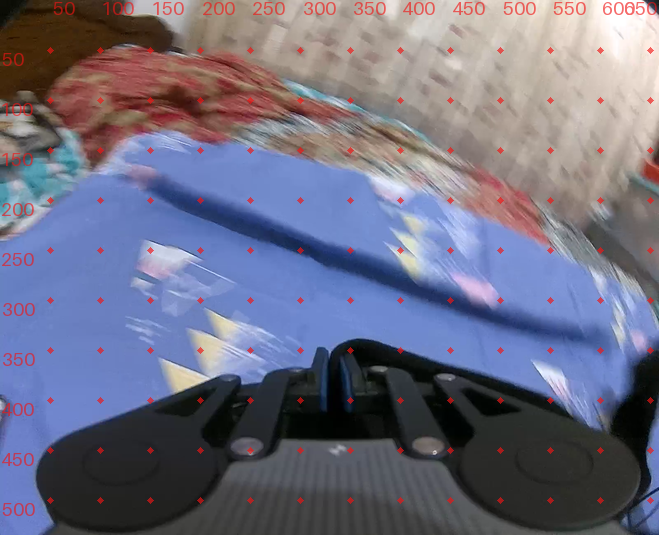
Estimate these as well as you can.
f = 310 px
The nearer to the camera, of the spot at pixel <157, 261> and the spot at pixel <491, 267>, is the spot at pixel <157, 261>.
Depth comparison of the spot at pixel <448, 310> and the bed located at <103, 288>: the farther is the spot at pixel <448, 310>.
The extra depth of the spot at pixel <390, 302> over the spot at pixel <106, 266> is 5.0 in.
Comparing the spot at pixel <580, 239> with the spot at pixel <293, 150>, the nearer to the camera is the spot at pixel <293, 150>.
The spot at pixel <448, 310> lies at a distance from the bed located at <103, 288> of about 18.4 in.
